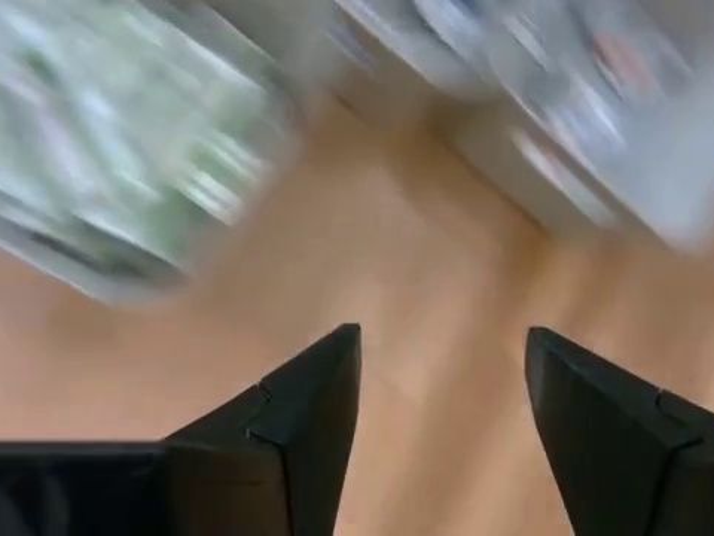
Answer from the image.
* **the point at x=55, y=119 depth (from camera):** 193 millimetres
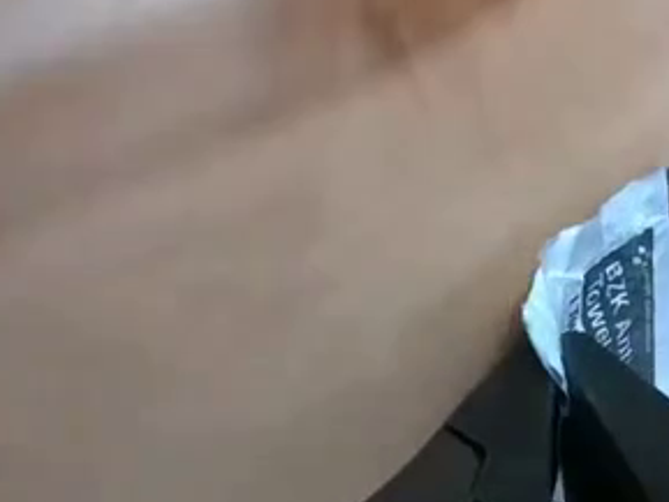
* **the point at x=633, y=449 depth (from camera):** 64 millimetres
